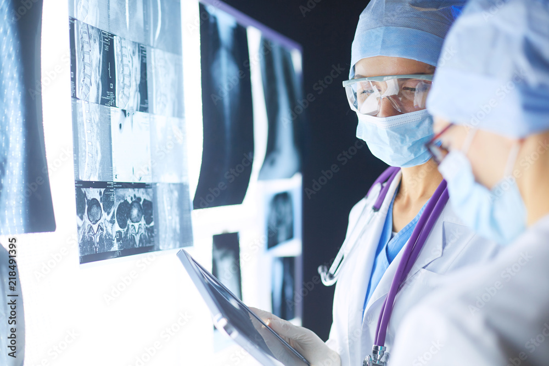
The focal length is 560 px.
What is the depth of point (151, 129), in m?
1.126
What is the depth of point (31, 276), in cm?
91.9
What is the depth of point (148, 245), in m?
1.126
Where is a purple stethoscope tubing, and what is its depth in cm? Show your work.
Location: (411, 254)
Edges: (376, 344), (442, 181)
Span in the image = sqrt((442 - 376)**2 + (344 - 181)**2) = 176 px
True span ~ 31.3 cm
Depth = focal length * true span / span in the image = 560 * 31.3 / 176 = 99.6 cm
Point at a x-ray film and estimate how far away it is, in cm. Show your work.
Location: (225, 112)
Edges: (223, 12), (225, 204)
Span in the image = sqrt((225 - 223)**2 + (204 - 12)**2) = 192 px
True span ~ 46.4 cm
Depth = focal length * true span / span in the image = 560 * 46.4 / 192 = 135.3 cm
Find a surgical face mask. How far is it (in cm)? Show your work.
Location: (483, 201)
Edges: (444, 158), (519, 234)
Span in the image = sqrt((519 - 444)**2 + (234 - 158)**2) = 107 px
True span ~ 12.6 cm
Depth = focal length * true span / span in the image = 560 * 12.6 / 107 = 65.9 cm
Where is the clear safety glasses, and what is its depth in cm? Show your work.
Location: (389, 89)
Edges: (347, 95), (430, 88)
Span in the image = sqrt((430 - 347)**2 + (95 - 88)**2) = 83 px
True span ~ 15.4 cm
Depth = focal length * true span / span in the image = 560 * 15.4 / 83 = 103.9 cm
